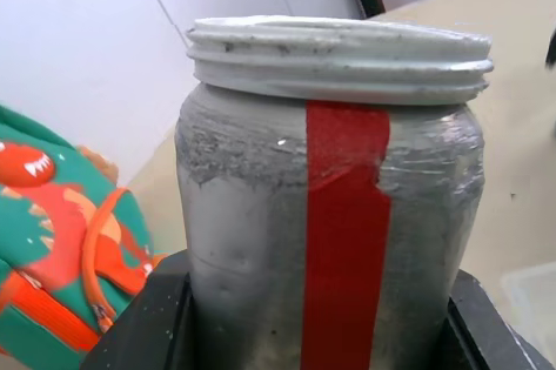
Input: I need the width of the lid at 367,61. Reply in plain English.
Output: 1.0 cm
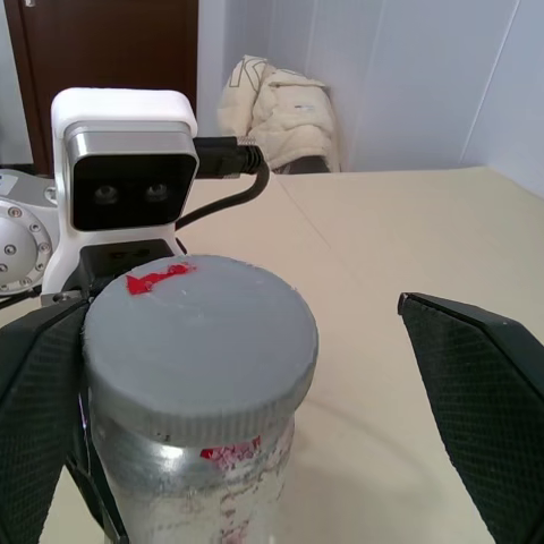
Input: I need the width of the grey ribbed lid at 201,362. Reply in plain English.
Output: 4.4 cm
